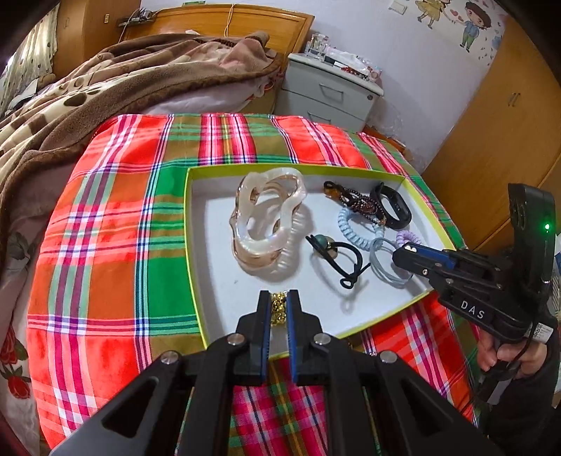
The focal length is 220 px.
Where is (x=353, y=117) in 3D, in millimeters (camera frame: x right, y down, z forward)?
(316, -518, 757)

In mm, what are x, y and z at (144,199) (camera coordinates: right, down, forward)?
(-123, -38, 170)

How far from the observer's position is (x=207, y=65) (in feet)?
1.414

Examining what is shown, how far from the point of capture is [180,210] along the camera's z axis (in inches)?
6.89

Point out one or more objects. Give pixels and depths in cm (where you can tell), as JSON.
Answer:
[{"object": "blanket-covered bed", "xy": [105, 77]}, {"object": "nightstand", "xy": [330, 91], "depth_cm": 69.7}, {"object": "gold chain", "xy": [279, 309]}]

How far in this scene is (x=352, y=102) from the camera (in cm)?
70.7

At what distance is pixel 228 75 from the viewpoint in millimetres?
448

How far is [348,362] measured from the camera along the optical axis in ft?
0.203

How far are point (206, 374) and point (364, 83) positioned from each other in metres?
0.951

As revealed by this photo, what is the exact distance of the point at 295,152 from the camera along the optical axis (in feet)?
0.856

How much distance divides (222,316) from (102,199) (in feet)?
0.534

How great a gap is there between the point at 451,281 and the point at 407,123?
136.1 centimetres

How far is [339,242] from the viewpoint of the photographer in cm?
18.0

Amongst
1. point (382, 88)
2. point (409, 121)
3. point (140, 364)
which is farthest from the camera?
point (409, 121)

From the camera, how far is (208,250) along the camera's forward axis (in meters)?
0.159

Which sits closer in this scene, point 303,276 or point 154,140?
point 303,276

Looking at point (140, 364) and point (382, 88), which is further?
point (382, 88)

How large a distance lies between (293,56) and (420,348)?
943mm
